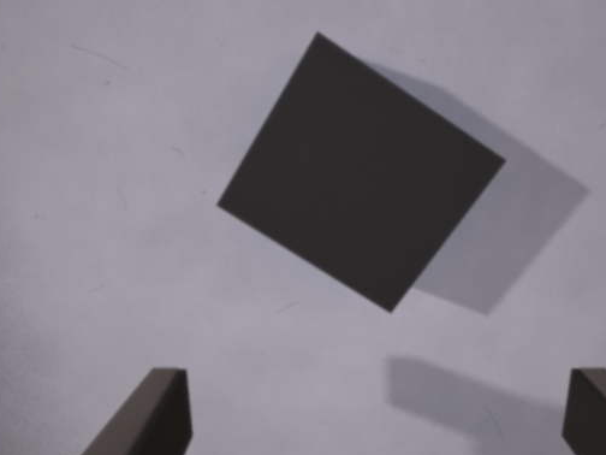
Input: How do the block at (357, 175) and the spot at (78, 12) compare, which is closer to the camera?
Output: The block at (357, 175) is the nearer one.
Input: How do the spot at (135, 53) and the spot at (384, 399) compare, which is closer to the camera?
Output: The spot at (135, 53) is the nearer one.
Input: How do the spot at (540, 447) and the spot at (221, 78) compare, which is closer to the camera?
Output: The spot at (221, 78) is the nearer one.
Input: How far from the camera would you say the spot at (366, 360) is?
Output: The spot at (366, 360) sits about 15.1 centimeters away.
